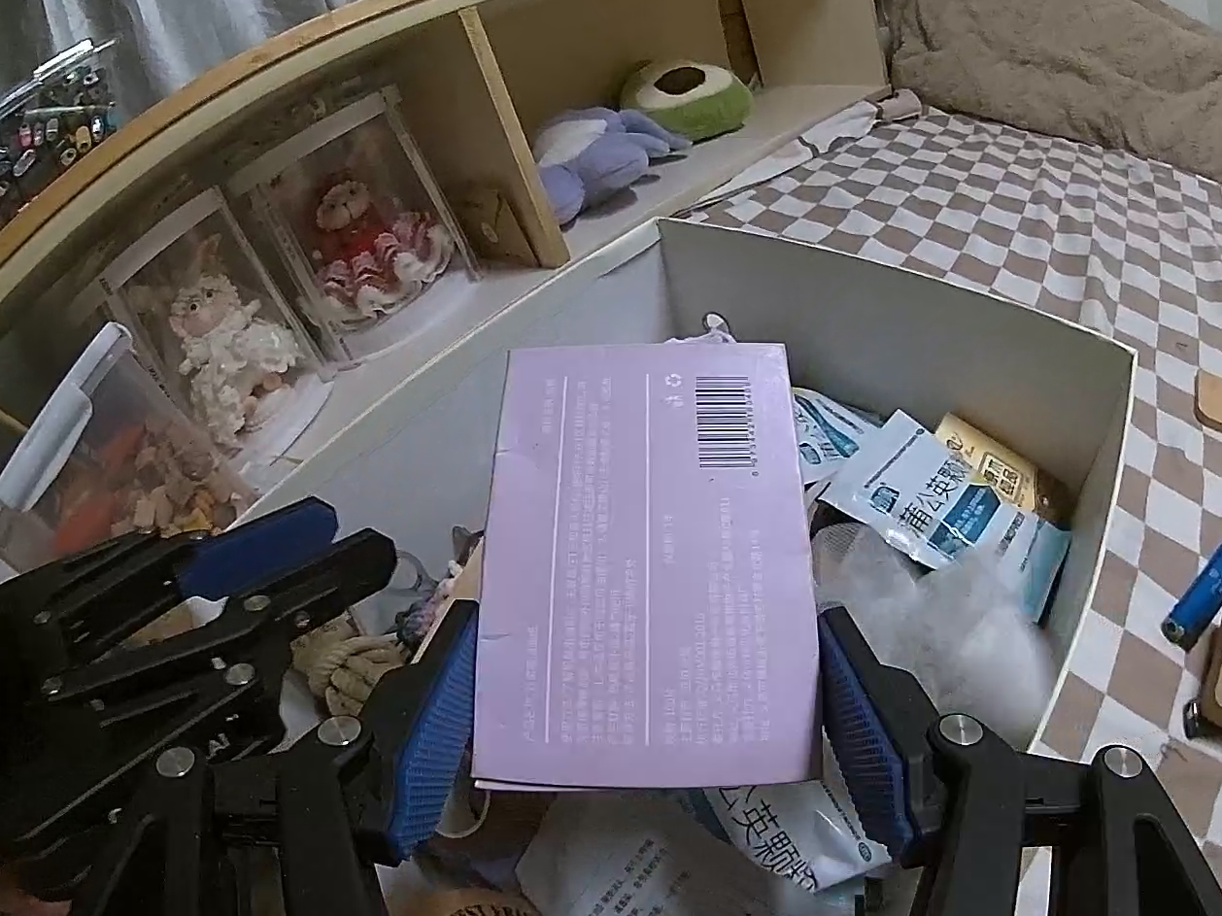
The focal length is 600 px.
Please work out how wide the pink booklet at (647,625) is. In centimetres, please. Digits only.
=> 6.2
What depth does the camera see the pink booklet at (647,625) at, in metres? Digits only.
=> 0.106
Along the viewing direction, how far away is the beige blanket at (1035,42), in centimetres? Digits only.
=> 56.5
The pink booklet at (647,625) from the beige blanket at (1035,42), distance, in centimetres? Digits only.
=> 95.2
